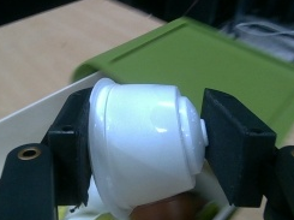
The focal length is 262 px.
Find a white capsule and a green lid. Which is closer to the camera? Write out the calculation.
White capsule: at (141, 140), depth: about 8.3 cm
Green lid: at (205, 63), depth: about 22.0 cm
Depths: 8.3 < 22.0
Closer: white capsule
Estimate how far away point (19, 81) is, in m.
0.391
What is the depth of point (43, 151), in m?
0.068
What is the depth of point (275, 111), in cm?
17.3
